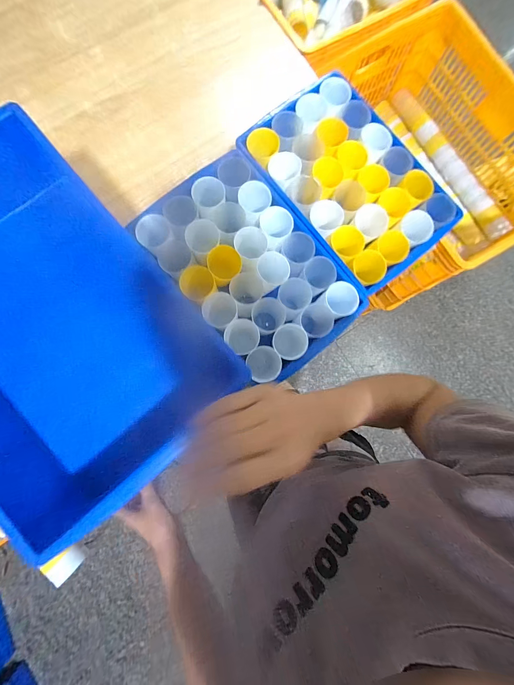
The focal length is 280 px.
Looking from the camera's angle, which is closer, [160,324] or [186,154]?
[160,324]

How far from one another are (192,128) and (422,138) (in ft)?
2.46

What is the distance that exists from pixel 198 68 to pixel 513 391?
1817 mm

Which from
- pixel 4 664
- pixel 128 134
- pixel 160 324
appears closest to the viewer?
pixel 160 324

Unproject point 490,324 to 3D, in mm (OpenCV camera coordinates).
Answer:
(1160, -90, 1379)

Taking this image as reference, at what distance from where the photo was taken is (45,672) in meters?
1.21

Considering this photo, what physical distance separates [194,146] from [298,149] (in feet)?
0.84

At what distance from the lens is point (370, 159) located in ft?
1.91

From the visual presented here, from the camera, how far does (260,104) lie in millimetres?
657

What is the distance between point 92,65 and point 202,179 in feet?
1.60

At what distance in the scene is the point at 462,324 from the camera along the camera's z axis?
1.37 metres

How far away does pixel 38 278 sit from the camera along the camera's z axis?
0.43 m

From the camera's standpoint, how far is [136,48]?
68.2 centimetres

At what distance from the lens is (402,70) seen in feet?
2.90

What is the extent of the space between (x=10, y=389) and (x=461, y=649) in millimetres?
499

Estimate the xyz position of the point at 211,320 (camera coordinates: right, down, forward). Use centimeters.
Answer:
(-8.1, -4.0, 50.0)

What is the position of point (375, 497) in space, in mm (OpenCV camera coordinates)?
(98, 129, 230)

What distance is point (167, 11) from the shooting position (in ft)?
2.30

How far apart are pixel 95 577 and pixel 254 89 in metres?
1.88

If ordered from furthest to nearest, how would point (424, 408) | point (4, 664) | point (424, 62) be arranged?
point (4, 664)
point (424, 62)
point (424, 408)

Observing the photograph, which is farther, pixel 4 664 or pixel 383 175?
pixel 4 664

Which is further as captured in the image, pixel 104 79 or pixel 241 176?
pixel 104 79

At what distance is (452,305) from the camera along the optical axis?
1378 mm
